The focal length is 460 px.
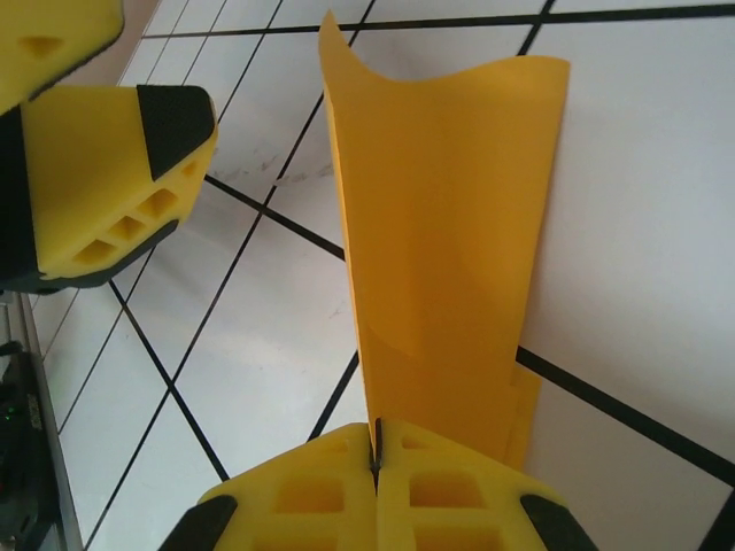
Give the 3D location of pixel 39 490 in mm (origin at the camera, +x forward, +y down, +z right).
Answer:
(273, 128, -199)

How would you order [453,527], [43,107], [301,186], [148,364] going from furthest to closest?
[148,364], [301,186], [43,107], [453,527]

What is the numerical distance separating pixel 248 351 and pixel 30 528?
0.194 metres

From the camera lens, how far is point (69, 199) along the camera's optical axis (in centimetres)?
12.0

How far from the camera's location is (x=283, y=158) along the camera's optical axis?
0.226 metres

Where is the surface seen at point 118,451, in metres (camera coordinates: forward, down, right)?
(0.242, 0.092, -0.134)

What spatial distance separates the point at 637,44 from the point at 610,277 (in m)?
0.068

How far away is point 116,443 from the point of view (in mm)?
246

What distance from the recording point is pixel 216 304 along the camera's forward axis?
223 mm

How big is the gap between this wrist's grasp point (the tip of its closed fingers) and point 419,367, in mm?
32

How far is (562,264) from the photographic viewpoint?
119mm

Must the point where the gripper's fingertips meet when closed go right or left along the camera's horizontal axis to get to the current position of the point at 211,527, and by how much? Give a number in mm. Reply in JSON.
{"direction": "left", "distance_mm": 22}

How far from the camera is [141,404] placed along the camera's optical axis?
242 millimetres

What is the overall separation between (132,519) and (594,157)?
244 mm

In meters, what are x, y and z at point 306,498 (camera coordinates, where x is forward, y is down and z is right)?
(0.072, 0.035, -0.010)

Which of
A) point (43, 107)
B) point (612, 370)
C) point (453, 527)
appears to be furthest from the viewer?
point (43, 107)

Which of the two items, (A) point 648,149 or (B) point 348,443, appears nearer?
(B) point 348,443

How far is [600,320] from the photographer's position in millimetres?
109

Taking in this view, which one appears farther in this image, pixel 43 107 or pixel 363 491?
pixel 43 107

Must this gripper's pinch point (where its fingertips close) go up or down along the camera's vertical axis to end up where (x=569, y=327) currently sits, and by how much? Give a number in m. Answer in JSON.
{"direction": "up", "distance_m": 0.023}

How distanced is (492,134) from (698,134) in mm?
54

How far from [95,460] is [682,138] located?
30.7 cm

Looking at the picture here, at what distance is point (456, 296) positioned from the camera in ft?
0.426

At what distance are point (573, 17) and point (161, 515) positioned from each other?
0.250 meters

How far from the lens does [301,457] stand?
0.247 ft

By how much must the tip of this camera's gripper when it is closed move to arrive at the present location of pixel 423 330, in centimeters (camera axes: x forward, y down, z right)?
(3.3, -2.1, 1.4)
